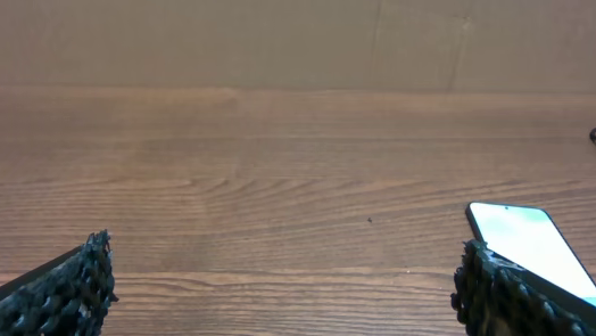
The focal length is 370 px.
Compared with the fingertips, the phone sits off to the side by 20.7 cm to the right.
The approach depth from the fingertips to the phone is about 18.8 cm.
